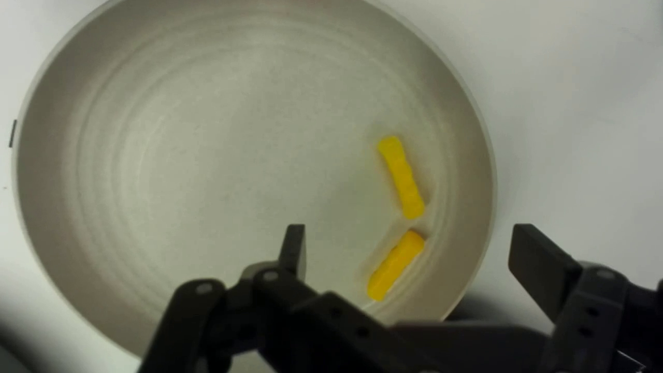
(1) depth of the surface at 146,323
(in meters)
Solution: 0.240 meters.
(2) Check if the surface at 559,24 is closer to camera than the surface at 354,283. Yes or no?
Solution: Yes.
(3) What's the camera depth reading for the surface at 15,224 (meters)?
Solution: 0.235 meters.
(4) Roughly how far is the surface at 304,109 from the surface at 559,24 in the actual scene (meters)?
Solution: 0.144 meters.
